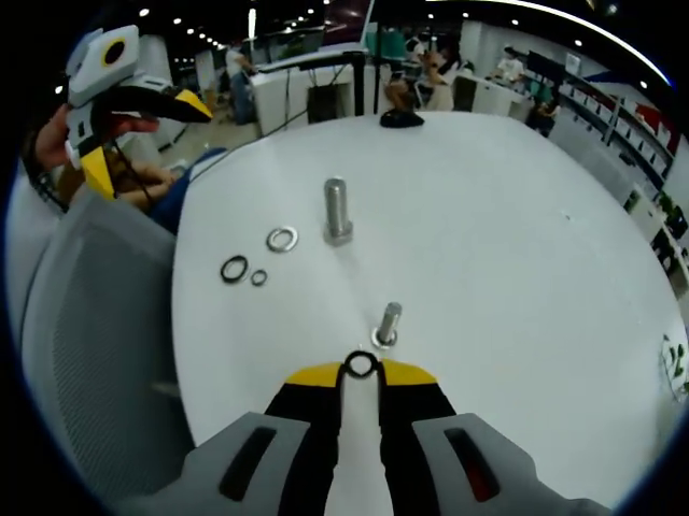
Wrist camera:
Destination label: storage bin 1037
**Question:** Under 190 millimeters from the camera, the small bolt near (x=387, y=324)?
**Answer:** Yes.

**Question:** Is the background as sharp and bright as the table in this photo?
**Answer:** No, the background is darker and blurrier than the brightly lit tabletop.

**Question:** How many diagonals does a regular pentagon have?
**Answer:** A regular pentagon has five diagonals.

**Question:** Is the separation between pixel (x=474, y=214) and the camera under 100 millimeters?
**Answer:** No.

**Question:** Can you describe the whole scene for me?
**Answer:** A gripper with yellow-tipped fingers reaches over a white table that has metal bolts and ring-shaped washers on it. Another similar device is held in someone's hand at the upper left, next to a grey mesh chair. Behind the table is a busy indoor space with people, desks and ceiling lights.

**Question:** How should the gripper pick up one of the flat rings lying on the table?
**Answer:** Close the fingertips gently on opposite sides of the ring's outer edge, keeping them low to the table so it doesn't slip away.

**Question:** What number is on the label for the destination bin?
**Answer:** The destination bin's number is 1037.

